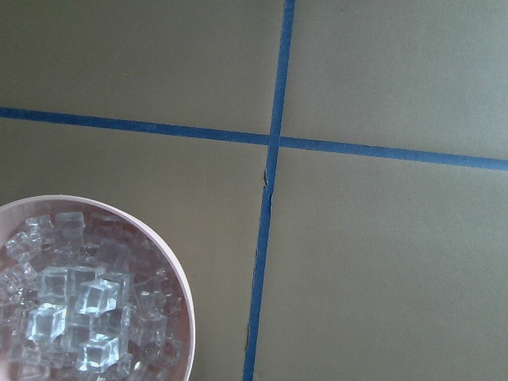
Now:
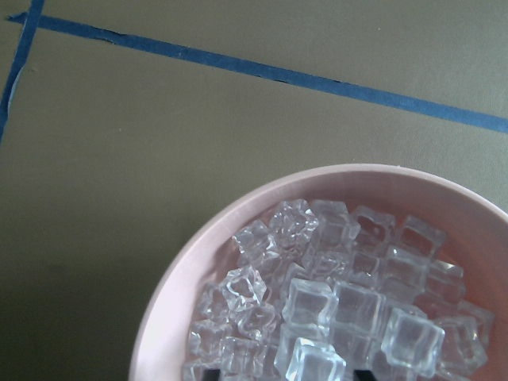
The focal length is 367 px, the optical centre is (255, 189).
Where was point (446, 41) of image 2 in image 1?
[175, 79]
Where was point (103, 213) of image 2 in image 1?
out of view
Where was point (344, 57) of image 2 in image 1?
[102, 100]
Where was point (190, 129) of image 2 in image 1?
out of view
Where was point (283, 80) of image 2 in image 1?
[60, 123]
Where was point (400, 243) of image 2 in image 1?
[117, 235]
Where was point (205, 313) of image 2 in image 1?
out of view
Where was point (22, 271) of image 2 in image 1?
out of view
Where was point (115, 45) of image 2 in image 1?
out of view
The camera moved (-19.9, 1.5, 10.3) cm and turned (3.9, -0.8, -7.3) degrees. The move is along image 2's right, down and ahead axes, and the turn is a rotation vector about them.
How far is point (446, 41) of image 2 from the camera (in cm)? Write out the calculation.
Match in image 1: (175, 79)
Lens distortion: small
Without the rotation = (175, 79) rotated by (-3.9, 0.8, 7.3) degrees = (195, 97)
Parallax in x = 195 - 446 = -251 px
Pixels from centre = 195 - 255 = -60 px
Depth = (focal length × move right - pixels from centre × move ahead) / parallax = (367 × (-19.9) - (-60) × 10.3) / (-251) = (-7303.3 - (-618)) / (-251) = -6685.3 / (-251) = 26.6 cm
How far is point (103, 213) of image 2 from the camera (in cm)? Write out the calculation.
Match in image 1: out of view, so can't triangulate
Depth ≈ 26.2 cm
